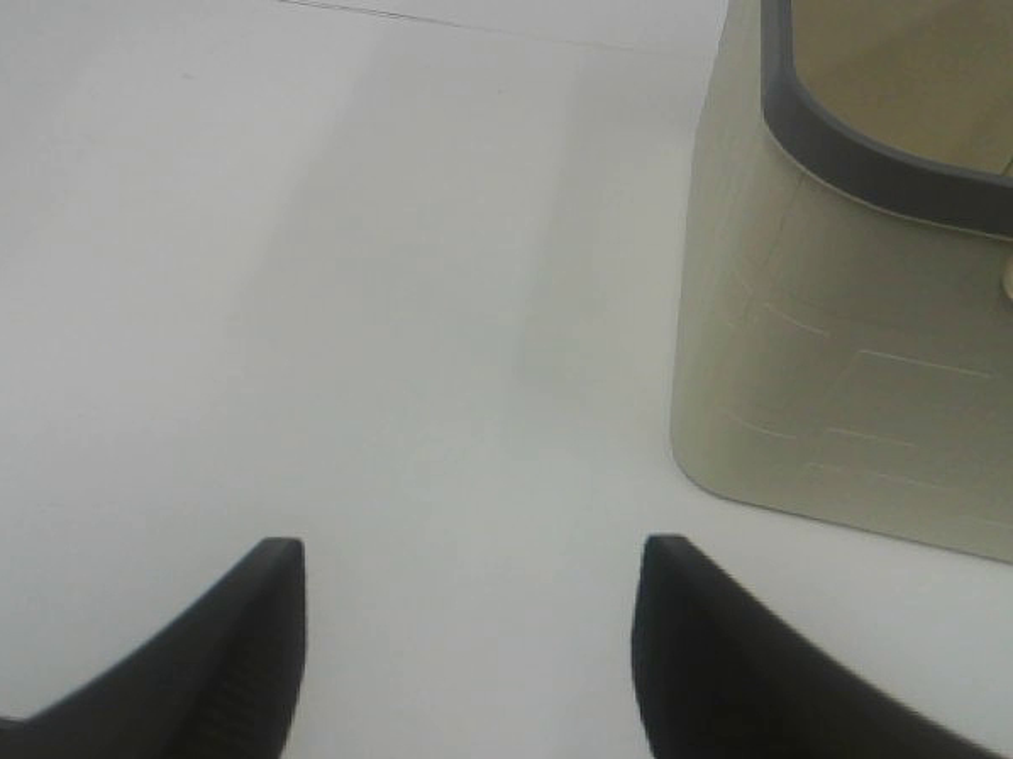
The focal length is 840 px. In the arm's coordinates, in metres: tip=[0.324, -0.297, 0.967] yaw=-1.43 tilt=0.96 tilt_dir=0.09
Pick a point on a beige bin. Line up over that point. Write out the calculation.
Beige bin: at (854, 322)
Spot straight below the gripper: below the picture
Gap right in the picture ≈ 0.151 m
Gap up in the picture ≈ 0.147 m
Picture right, in the arm's axes = (cos(yaw), sin(yaw)) = (cos(-1.43), sin(-1.43)) = (0.140, -0.990)
Picture up, in the arm's axes = (-sin(yaw), cos(yaw)) = (0.990, 0.140)
Move = gap right * picture right + gap up * picture up = 0.151 * (0.140, -0.990) + 0.147 * (0.990, 0.140) = (0.167, -0.129) m
New position = tip + move = (0.324, -0.297) + (0.167, -0.129) = (0.491, -0.426) m
Distance to move = sqrt(0.167^2 + (-0.129)^2) = 0.211 m
Lined up before the move (within 0.02 m)? 0.211 >= 0.02, so no
